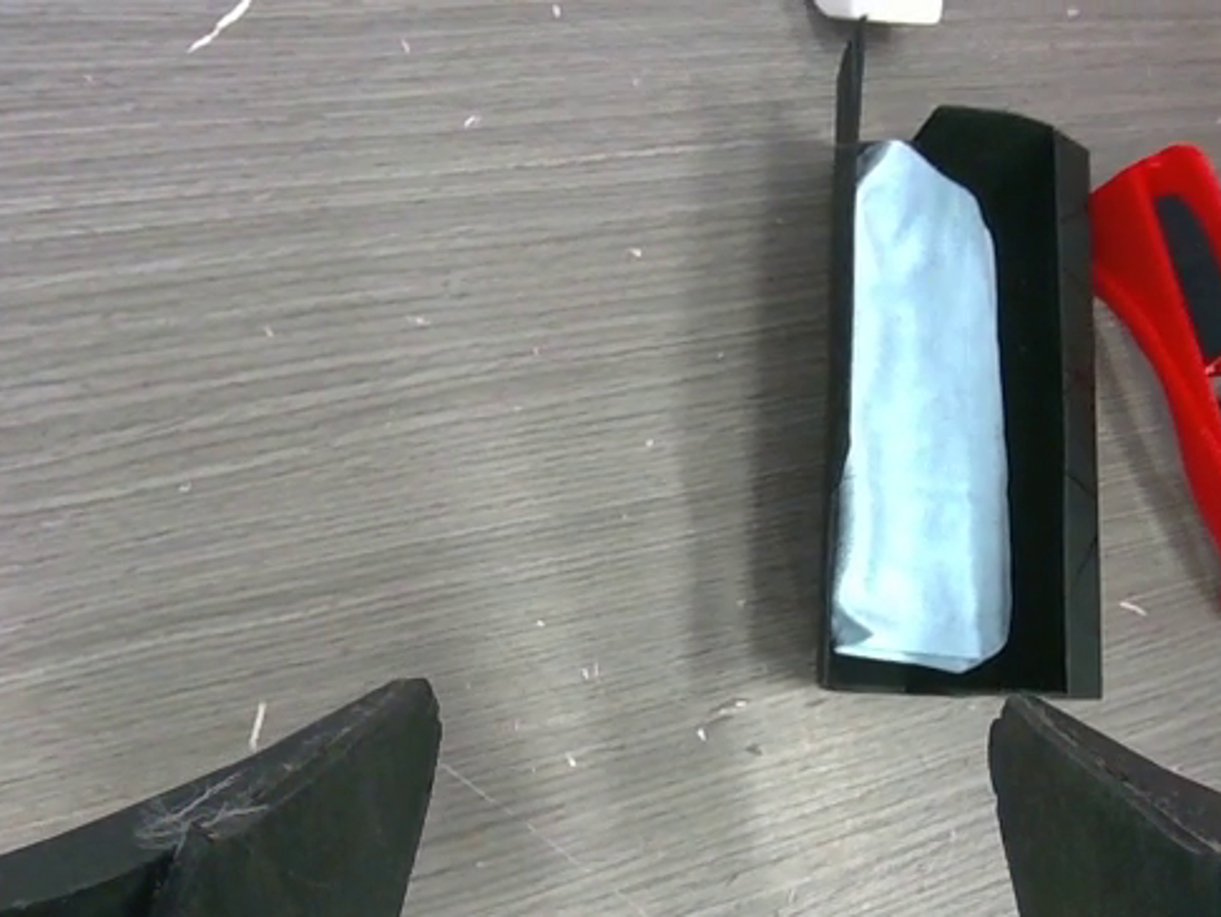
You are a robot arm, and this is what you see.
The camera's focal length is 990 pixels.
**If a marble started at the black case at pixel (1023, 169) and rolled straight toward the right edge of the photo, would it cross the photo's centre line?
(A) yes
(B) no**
(B) no

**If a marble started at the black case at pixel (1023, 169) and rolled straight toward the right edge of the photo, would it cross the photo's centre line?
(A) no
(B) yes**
(A) no

